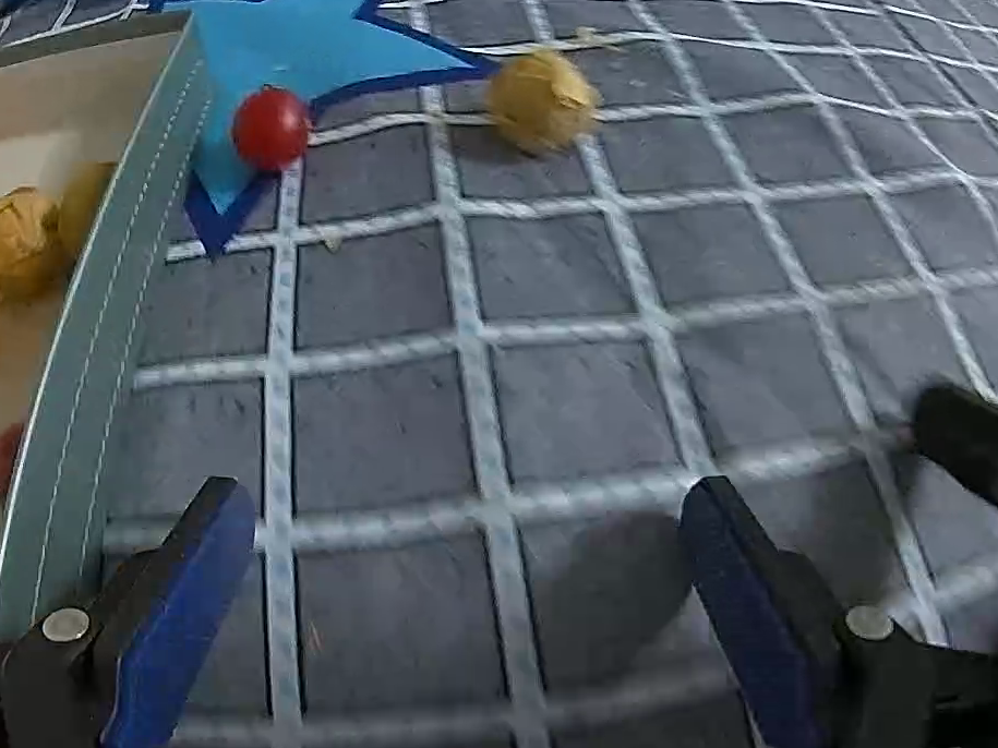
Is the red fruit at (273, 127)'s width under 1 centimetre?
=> no
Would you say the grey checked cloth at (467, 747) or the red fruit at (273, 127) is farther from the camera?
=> red fruit
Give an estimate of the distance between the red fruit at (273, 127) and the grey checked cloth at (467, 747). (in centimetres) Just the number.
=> 15
